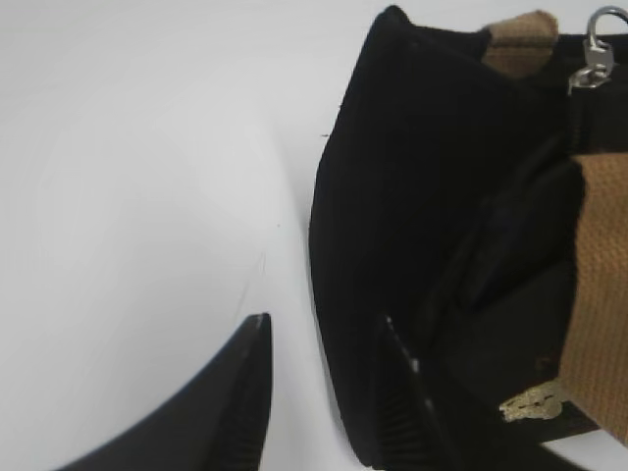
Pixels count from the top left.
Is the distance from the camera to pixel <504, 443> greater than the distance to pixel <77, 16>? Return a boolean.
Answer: false
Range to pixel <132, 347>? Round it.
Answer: 0.24 meters
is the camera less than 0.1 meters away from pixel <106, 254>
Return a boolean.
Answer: false
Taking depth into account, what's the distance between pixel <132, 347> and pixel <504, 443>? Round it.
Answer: 0.21 meters
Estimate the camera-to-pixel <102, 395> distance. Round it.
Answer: 0.23 meters
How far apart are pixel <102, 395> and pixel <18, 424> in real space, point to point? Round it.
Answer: 0.04 meters
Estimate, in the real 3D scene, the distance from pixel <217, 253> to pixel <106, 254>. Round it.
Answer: 0.06 meters
